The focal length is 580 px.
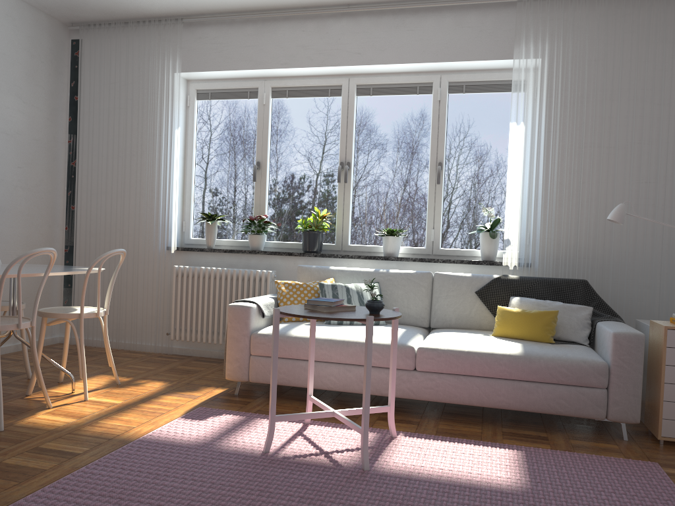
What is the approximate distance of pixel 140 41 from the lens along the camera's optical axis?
5.05 meters

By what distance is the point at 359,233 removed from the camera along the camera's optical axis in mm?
4935

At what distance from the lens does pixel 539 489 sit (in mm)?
2439

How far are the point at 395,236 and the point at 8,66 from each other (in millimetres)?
3400

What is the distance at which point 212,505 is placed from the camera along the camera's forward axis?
217cm

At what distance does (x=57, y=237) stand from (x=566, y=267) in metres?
4.36

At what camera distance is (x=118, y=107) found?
512 cm

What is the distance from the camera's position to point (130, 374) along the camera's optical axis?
425 centimetres

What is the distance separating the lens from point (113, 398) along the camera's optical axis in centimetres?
358

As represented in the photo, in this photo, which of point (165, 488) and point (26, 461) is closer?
point (165, 488)

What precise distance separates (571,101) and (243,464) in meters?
3.35

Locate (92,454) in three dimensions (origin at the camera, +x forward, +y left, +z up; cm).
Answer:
(265, 111, -87)

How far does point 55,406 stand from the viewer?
3.37 m

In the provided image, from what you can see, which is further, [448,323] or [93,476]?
[448,323]

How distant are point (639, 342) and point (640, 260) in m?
1.16

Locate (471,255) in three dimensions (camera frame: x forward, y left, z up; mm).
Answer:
(4663, -1070, 58)

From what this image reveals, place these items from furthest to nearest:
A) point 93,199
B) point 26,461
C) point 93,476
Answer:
point 93,199, point 26,461, point 93,476

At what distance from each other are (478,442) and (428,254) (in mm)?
2001

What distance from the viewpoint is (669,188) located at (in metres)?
4.02

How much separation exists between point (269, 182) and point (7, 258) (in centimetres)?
224

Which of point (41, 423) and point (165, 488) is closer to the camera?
point (165, 488)

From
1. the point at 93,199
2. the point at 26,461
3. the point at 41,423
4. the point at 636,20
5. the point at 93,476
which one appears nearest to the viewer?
the point at 93,476

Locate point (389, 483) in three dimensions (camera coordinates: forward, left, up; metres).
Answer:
(2.43, -0.22, -0.92)
